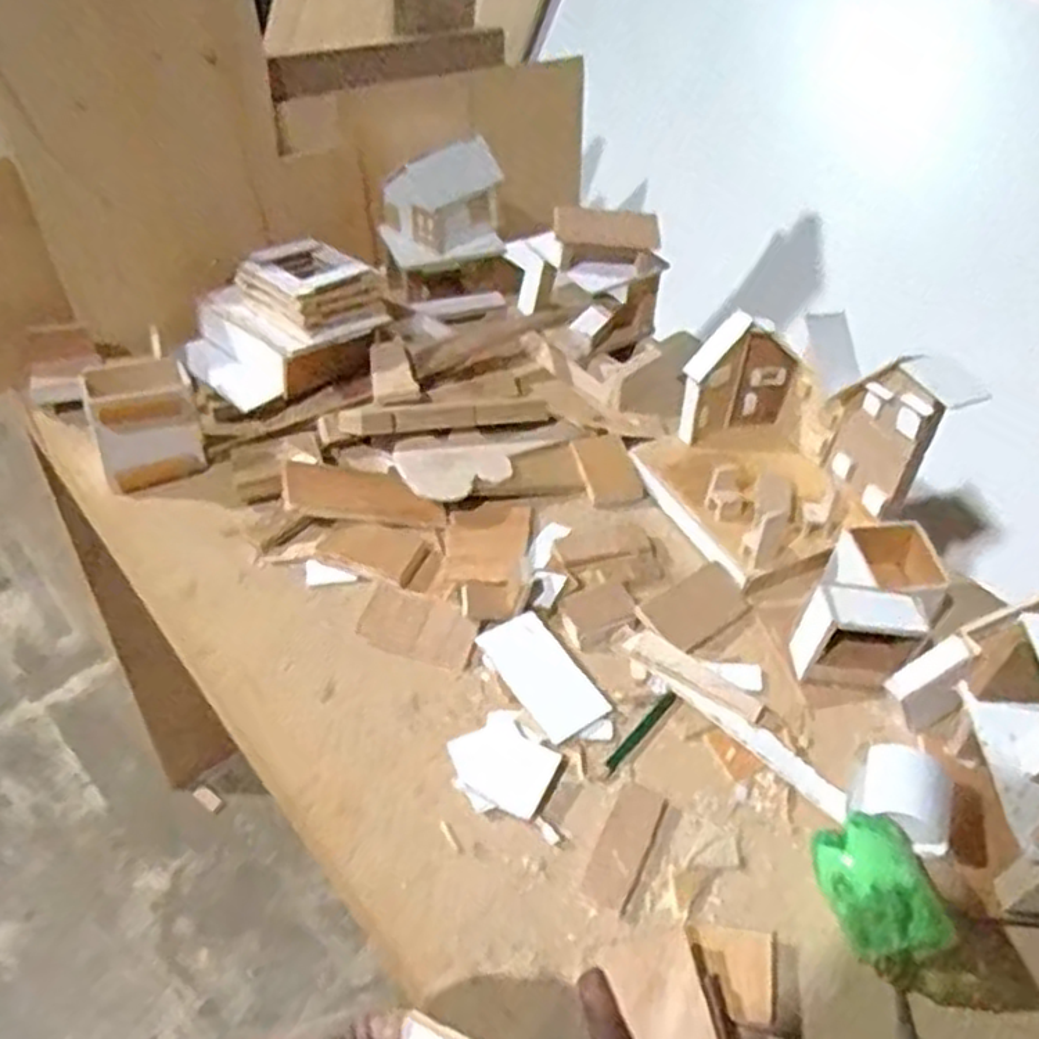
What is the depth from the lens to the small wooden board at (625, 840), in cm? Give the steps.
Opposite edges: (647, 789), (598, 907)
Actual span across the line of sight ≈ 8.0 cm
Span in the image = √((647 - 598)² + (907 - 789)²) = 128 px
Focal length ≈ 910 px
Depth = focal length · actual span / span in the image = 910 · 8.0 / 128 = 56.9 cm
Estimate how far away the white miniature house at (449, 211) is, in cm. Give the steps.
Opposite edges: (448, 145), (448, 268)
Actual span across the line of sight ≈ 12.7 cm
Span in the image = 268 - 145 = 123 px
Depth = focal length · actual span / span in the image = 910 · 12.7 / 123 = 94.0 cm
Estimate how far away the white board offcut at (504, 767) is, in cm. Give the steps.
Opposite edges: (449, 741), (539, 815)
Actual span across the line of sight ≈ 7.7 cm
Span in the image = √((539 - 449)² + (815 - 741)²) = 117 px
Depth = focal length · actual span / span in the image = 910 · 7.7 / 117 = 59.9 cm
